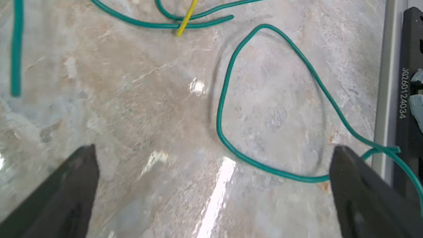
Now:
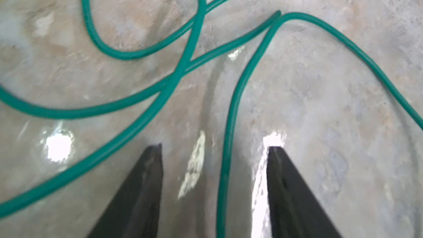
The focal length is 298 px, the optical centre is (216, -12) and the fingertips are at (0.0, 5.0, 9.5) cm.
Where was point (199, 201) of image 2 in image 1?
[207, 108]
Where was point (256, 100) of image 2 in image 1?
[241, 67]
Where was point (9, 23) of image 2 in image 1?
out of view
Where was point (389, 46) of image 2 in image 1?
[320, 59]
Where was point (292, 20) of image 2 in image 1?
[267, 29]
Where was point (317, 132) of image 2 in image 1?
[272, 93]
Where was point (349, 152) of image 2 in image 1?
[288, 108]
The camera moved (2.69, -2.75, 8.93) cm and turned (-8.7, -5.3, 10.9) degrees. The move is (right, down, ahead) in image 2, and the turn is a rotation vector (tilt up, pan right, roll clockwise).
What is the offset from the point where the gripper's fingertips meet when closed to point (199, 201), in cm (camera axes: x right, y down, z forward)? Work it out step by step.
Same point in image 1: (207, 108)
Lens distortion: small
Corrected for the turn = (207, 108) rotated by (8.7, 5.3, -10.9) degrees = (252, 56)
Shift in y = 56 − 201 = -145 px
Pixels from centre = 56 − (-12) = 68 px
Depth = (focal length × move down − pixels from centre × move ahead) ÷ shift = (298 × (-2.75) − 68 × 8.93) ÷ (-145) = (-819.5 − 607.24) ÷ (-145) = -1426.74 ÷ (-145) = 9.8 cm
Right of the camera ≈ -0.5 cm
Down from the camera ≈ 6.6 cm
Offset = (right, down, depth) − fingertips = (-0.5, 6.6, 9.8) − (0.0, 5.0, 9.5) = (-0.5, 1.6, 0.3) cm
Between the fingers? maybe
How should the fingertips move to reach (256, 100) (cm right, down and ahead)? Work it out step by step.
Same point in image 1: (241, 67)
Lens distortion: small
Corrected for the turn = (241, 67) rotated by (8.7, 5.3, -10.9) degrees = (278, 12)
Shift in y = 12 − 100 = -88 px
Pixels from centre = 12 − (-12) = 24 px
Depth = (focal length × move down − pixels from centre × move ahead) ÷ shift = (298 × (-2.75) − 24 × 8.93) ÷ (-88) = (-819.5 − 214.32) ÷ (-88) = -1033.82 ÷ (-88) = 11.7 cm
Right of the camera ≈ 1.6 cm
Down from the camera ≈ 4.1 cm
Offset = (right, down, depth) − fingertips = (1.6, 4.1, 11.7) − (0.0, 5.0, 9.5) = (1.6, -0.9, 2.2) cm
Between the fingers? no
